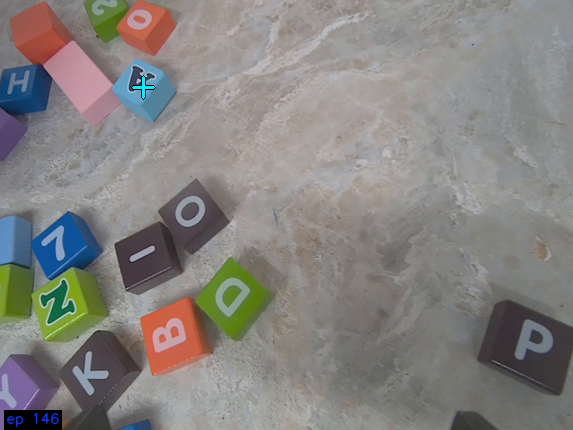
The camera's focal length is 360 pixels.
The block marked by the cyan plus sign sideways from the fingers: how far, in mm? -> Left 93 millimetres.
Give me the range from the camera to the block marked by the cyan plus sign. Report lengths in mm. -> 242 millimetres.
